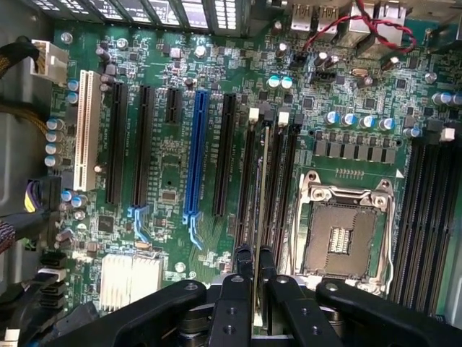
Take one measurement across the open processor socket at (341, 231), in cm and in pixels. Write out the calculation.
Physical size: about 7.4 cm
Edges: (294, 227), (390, 237)
Size in the image = sqrt((390 - 294)^2 + (237 - 227)^2) = 97 px
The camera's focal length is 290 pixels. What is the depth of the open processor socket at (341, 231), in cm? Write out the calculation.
Depth = focal length * physical size / size in the image = 290 * 7.4 / 97 = 22.1 cm
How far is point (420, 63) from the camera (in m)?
0.207
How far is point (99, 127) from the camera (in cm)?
21.4
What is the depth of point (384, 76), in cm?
20.8
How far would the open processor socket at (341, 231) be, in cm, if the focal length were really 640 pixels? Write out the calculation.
Depth = focal length * physical size / size in the image = 640 * 7.4 / 97 = 48.8 cm
